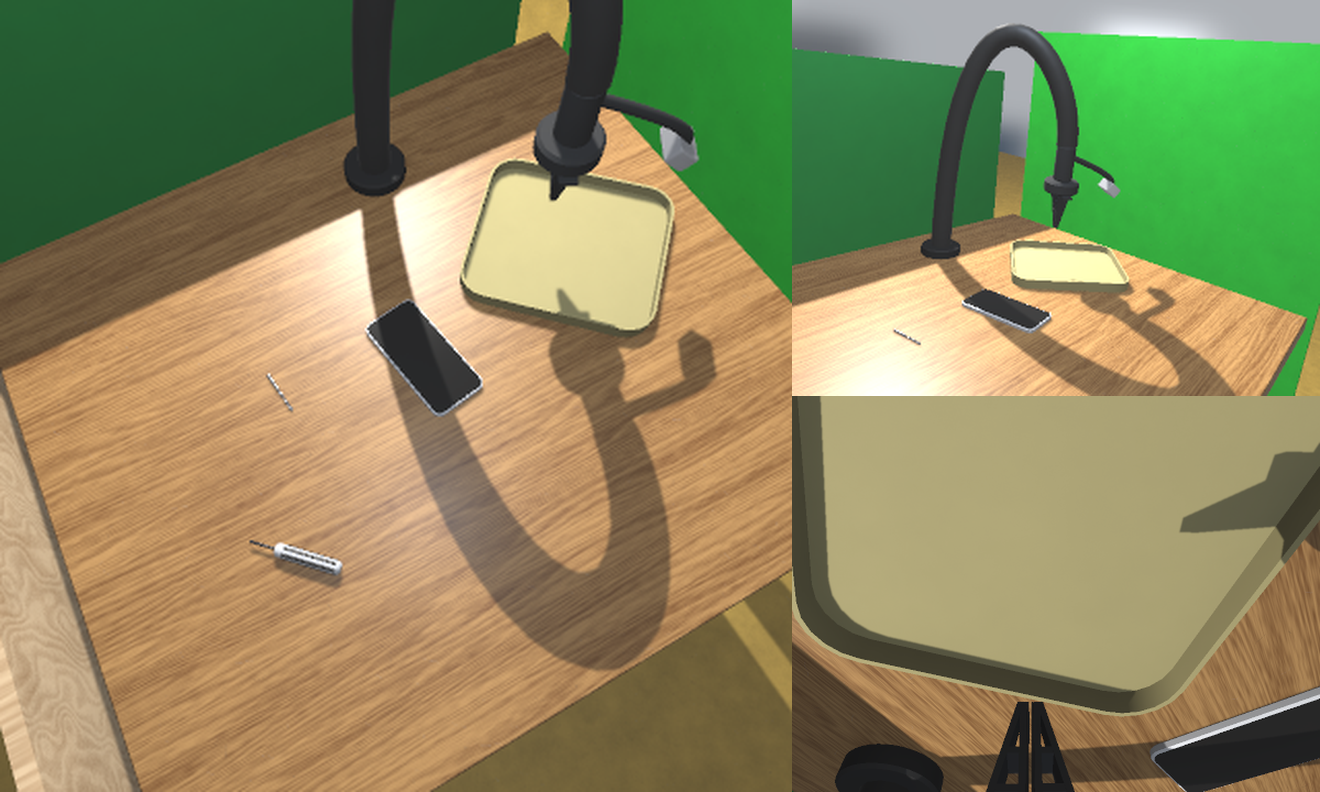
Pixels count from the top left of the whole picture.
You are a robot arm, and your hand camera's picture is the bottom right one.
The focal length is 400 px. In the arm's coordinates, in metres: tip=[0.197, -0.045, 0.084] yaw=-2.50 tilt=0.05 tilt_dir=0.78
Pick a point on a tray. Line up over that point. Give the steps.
Tray: at (1052, 530)
Where the gripper would land: (1038, 559)
Offset right in the image ≈ 0.007 m
Offset up in the image ≈ 0.019 m
Image right, in the arm's axes = (cos(yaw), sin(yaw)) = (cos(-2.50), sin(-2.50)) = (-0.801, -0.598)
Image up, in the arm's axes = (-sin(yaw), cos(yaw)) = (0.598, -0.801)
Move = offset right × image right + offset up × image up = 0.007 × (-0.801, -0.598) + 0.019 × (0.598, -0.801) = (0.006, -0.019) m
Goal = tip + move = (0.197, -0.045) + (0.006, -0.019) = (0.203, -0.064) m
Length of the move = √(0.006² + (-0.019)²) = 0.01992 m
Lined up before moving (within 0.02 m)? 0.01992 < 0.02, so yes
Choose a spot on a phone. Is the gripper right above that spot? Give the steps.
Phone: at (1276, 736)
Where the gripper would land: (1038, 559)
Offset right in the image ≈ 0.176 m
Offset up in the image ≈ -0.142 m
Image right, in the arm's axes = (cos(yaw), sin(yaw)) = (cos(-2.50), sin(-2.50)) = (-0.801, -0.598)
Image up, in the arm's axes = (-sin(yaw), cos(yaw)) = (0.598, -0.801)
Move = offset right × image right + offset up × image up = 0.176 × (-0.801, -0.598) + (-0.142) × (0.598, -0.801) = (-0.226, 0.008) m
Goal = tip + move = (0.197, -0.045) + (-0.226, 0.008) = (-0.029, -0.037) m
Length of the move = √((-0.226)² + 0.008²) = 0.226 m
Lined up (within 0.02 m)? 0.226 ≥ 0.02, so no
